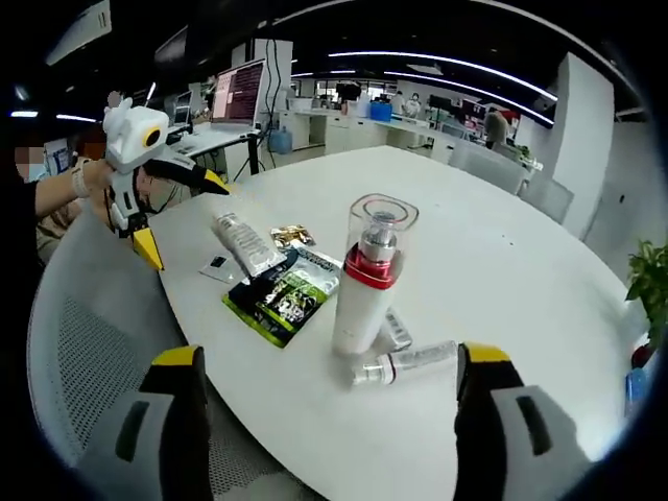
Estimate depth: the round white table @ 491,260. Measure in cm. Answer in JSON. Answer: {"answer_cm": 35.8}
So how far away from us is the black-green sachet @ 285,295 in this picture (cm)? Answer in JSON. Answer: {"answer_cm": 27.1}
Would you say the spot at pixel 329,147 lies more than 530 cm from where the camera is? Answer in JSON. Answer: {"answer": false}
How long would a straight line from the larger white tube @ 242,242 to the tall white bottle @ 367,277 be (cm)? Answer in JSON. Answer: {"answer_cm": 24.8}
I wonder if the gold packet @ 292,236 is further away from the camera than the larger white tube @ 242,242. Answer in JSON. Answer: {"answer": true}
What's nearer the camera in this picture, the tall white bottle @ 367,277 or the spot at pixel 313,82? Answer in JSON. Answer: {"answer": "tall white bottle @ 367,277"}
